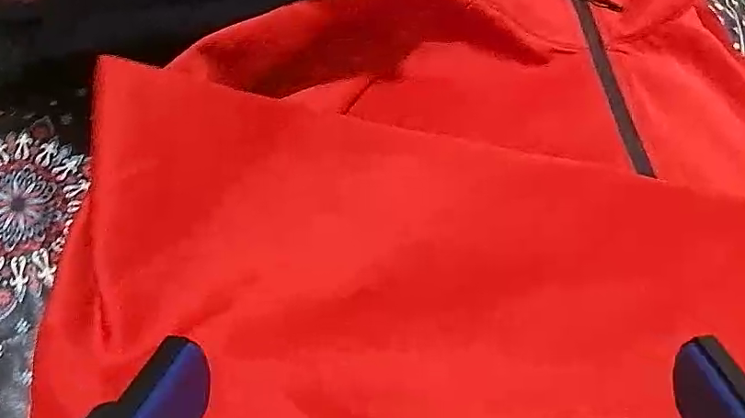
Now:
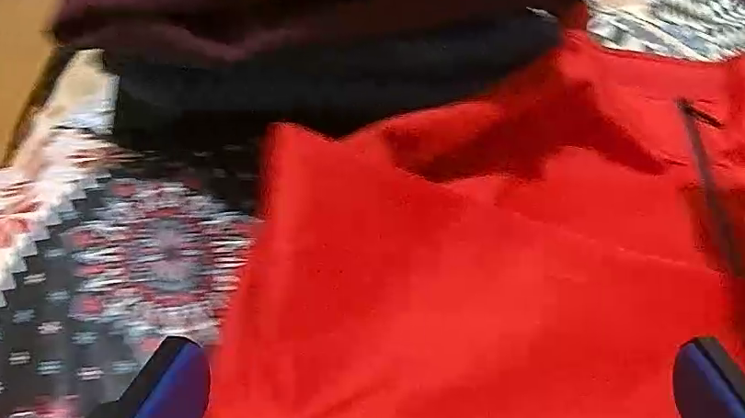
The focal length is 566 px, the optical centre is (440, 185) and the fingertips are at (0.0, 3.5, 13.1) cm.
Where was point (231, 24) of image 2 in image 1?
out of view
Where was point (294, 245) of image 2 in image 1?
[122, 181]
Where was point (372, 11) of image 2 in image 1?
out of view
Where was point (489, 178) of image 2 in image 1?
[335, 85]
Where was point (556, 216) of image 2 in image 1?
[422, 119]
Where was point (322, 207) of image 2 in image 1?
[148, 137]
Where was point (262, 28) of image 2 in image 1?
out of view
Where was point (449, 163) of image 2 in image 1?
[285, 74]
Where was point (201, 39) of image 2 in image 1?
out of view
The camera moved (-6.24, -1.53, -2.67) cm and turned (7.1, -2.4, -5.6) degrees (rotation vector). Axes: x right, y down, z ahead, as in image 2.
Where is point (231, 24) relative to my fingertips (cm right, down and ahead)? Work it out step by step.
Match in image 1: out of view, so can't triangulate
Depth: about 21.0 cm
Right of the camera: about -8.4 cm
Down from the camera: about -6.5 cm
Offset = (right, down, depth) - fingertips = (-8.4, -6.5, 21.0) - (0.0, 3.5, 13.1) = (-8.4, -10.0, 7.9) cm
Would closing now pinch that exact spot? no
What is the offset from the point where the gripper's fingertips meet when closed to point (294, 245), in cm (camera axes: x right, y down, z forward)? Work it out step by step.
Match in image 1: (122, 181)
Lens distortion: too large to triangulate
Depth: about 24.1 cm
Right of the camera: about -6.4 cm
Down from the camera: about 2.7 cm
Offset = (right, down, depth) - fingertips = (-6.4, 2.7, 24.1) - (0.0, 3.5, 13.1) = (-6.4, -0.8, 11.0) cm
Would closing now pinch that exact spot? no
